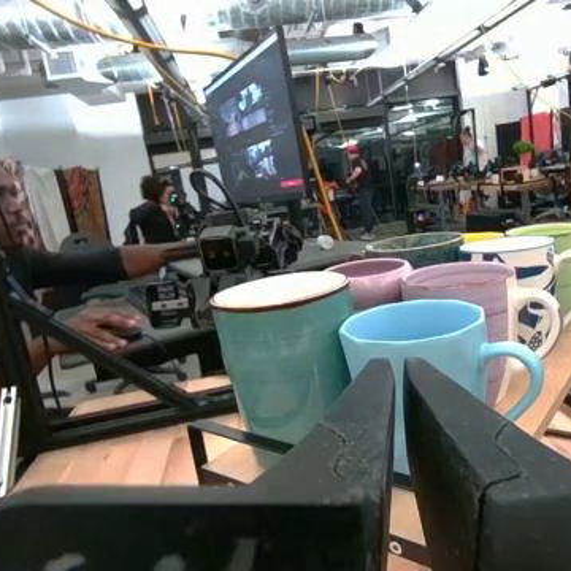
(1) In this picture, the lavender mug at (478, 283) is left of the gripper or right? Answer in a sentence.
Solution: Compared with the jaws, the lavender mug at (478, 283) is off to the right.
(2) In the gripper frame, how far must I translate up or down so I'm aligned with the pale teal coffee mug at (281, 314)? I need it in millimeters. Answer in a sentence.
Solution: For the arm to point straight at the pale teal coffee mug at (281, 314), its up/down shift in the gripper's frame is 66 mm down.
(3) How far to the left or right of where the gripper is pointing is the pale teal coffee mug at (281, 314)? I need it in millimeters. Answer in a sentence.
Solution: Relative to the jaws, the side-to-side position of the pale teal coffee mug at (281, 314) is 54 mm to the left.
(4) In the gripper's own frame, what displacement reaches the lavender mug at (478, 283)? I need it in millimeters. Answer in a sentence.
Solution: The TCP reaches the lavender mug at (478, 283) after a tool-frame translation of 78 mm to the right, 71 mm down and 254 mm forward.
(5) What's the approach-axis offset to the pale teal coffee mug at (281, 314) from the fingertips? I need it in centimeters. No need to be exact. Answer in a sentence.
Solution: Projected onto the approach axis, the distance from the fingertips to the pale teal coffee mug at (281, 314) comes to 19 cm.
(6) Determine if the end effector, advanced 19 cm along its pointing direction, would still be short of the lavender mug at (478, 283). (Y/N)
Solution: Y.
